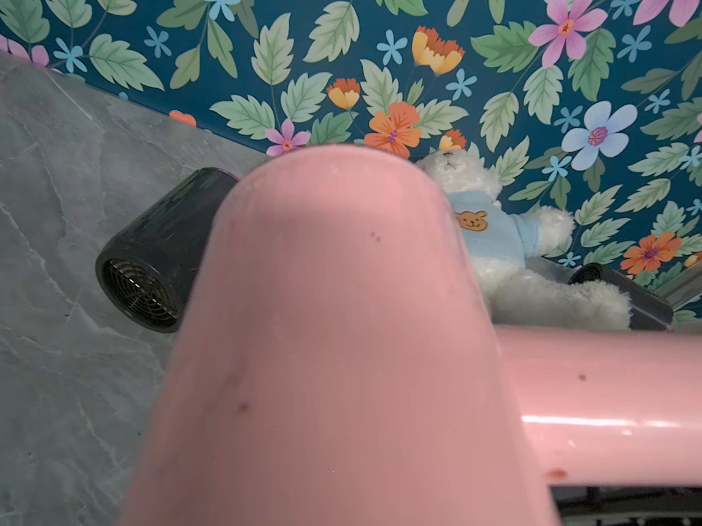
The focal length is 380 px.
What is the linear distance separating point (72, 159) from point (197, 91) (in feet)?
0.556

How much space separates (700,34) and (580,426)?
568mm

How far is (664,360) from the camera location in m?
0.088

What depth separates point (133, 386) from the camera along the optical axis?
0.816ft

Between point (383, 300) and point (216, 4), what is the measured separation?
1.484ft

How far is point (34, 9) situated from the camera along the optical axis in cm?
40.4

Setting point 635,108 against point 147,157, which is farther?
point 635,108

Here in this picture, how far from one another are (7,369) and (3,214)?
0.415 feet

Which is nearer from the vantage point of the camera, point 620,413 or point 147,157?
point 620,413

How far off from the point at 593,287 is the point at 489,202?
0.149 meters

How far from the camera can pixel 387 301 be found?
2.98 inches

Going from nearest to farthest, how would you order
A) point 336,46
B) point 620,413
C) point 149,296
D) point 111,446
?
point 620,413 < point 111,446 < point 149,296 < point 336,46

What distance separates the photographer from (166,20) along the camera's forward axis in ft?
1.370

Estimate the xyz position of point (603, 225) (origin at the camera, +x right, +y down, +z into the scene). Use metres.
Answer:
(0.408, -0.055, 0.623)

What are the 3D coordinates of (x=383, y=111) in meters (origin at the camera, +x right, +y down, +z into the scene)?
(0.040, -0.180, 0.491)

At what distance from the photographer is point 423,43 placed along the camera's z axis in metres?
0.443

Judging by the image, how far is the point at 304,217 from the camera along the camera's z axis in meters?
0.086

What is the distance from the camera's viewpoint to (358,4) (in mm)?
418

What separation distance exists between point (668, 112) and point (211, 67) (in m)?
0.575

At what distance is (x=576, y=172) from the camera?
55.9 cm

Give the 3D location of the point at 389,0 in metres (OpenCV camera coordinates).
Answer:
(0.041, -0.261, 0.417)

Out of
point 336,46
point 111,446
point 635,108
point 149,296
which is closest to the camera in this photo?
point 111,446

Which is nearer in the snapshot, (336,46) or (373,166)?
(373,166)
